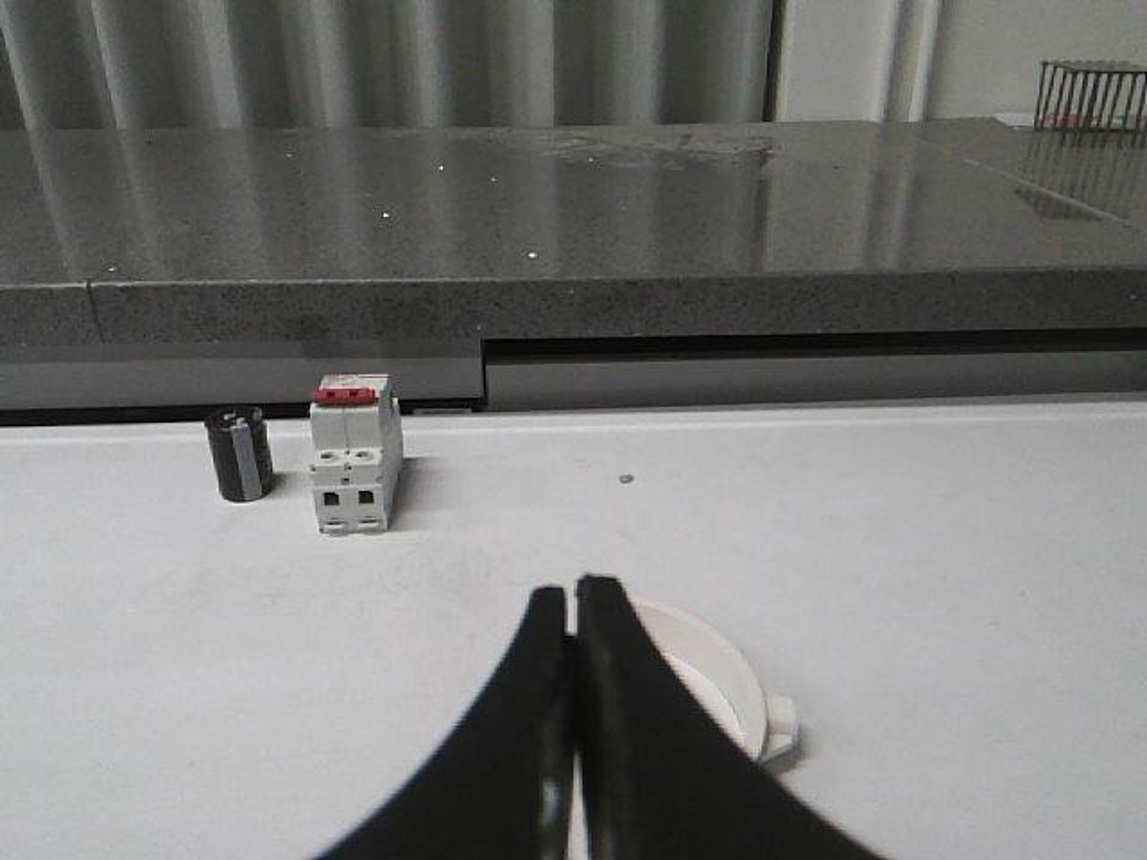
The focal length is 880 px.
Length of the dark cylinder (longest side)?
5.2 centimetres.
Need to know how long the breaker is before moving on.
Around 8.2 centimetres long.
